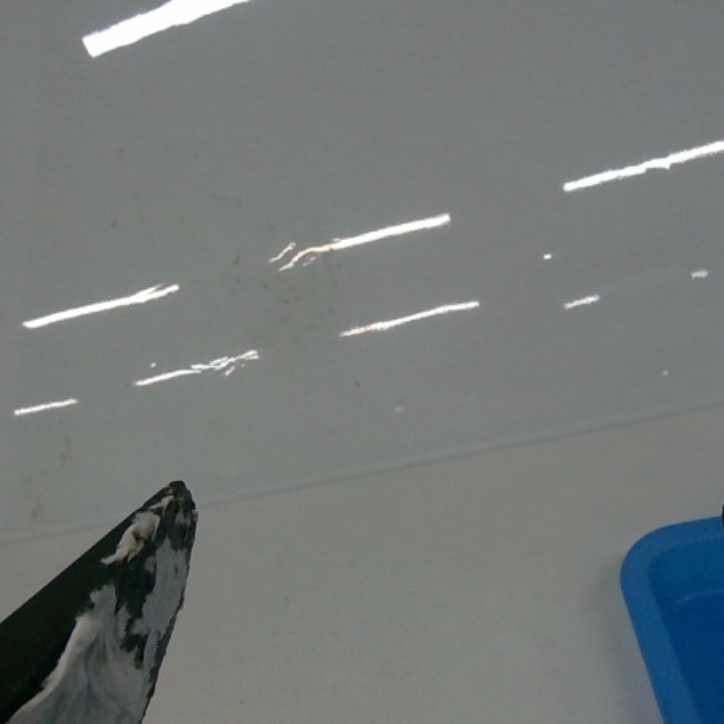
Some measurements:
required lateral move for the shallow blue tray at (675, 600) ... right
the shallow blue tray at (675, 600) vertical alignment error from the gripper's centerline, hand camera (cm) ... 19.8 down
